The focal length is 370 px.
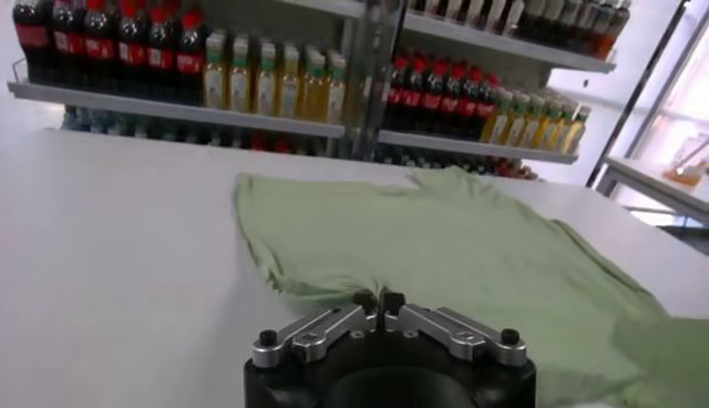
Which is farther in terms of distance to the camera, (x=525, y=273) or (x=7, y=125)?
(x=7, y=125)

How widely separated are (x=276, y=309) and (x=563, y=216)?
2.060 ft

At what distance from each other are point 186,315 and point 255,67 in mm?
911

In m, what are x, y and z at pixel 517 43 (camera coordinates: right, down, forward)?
(0.539, -0.547, 1.198)

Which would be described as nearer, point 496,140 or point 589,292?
point 589,292

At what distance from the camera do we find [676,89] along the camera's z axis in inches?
92.19

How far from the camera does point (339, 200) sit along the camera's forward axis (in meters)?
0.58

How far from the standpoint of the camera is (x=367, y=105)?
1.09 meters

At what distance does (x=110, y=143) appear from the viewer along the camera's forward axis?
58.9 centimetres

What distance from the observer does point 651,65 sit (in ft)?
4.25

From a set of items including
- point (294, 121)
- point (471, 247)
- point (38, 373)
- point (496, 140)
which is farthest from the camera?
point (496, 140)

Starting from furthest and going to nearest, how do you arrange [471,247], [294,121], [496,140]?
[496,140] > [294,121] > [471,247]

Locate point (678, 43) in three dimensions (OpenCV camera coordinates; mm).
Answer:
(1966, -1006, 2204)

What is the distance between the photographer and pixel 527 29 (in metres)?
1.24

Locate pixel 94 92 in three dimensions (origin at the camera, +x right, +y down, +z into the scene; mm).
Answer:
(-695, -313, 967)

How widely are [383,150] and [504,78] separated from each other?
0.66 m

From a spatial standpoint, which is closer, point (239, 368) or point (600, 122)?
point (239, 368)

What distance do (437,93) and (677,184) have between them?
0.81 meters

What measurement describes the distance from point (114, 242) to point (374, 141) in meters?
0.85

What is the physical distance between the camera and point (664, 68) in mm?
2277

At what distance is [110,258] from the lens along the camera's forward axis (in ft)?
1.22

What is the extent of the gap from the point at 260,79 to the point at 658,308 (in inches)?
40.78

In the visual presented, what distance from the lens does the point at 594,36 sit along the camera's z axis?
1.30 meters
